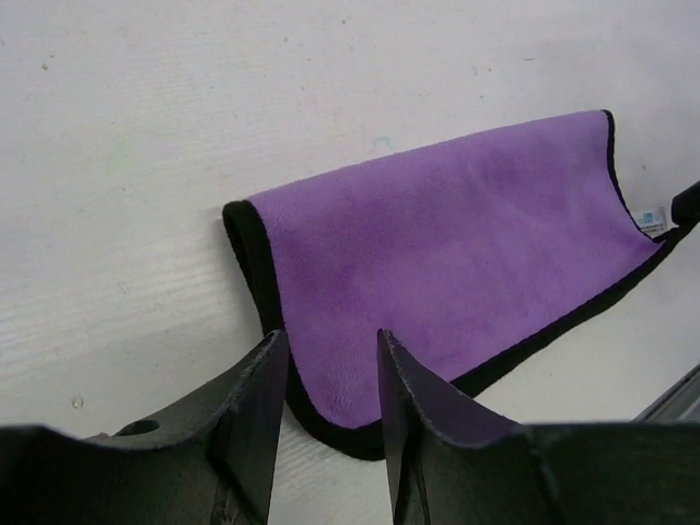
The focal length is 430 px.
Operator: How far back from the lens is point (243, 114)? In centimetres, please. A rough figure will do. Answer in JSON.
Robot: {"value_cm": 22}
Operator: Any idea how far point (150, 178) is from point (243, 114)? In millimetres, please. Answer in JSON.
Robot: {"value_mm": 58}
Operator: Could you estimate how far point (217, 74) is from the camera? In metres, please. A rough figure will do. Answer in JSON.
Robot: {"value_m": 0.22}
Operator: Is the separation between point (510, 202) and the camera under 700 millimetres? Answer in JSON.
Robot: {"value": true}
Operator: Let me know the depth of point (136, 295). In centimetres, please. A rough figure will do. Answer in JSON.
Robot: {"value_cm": 18}
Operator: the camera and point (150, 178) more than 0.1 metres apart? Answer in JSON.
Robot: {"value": true}
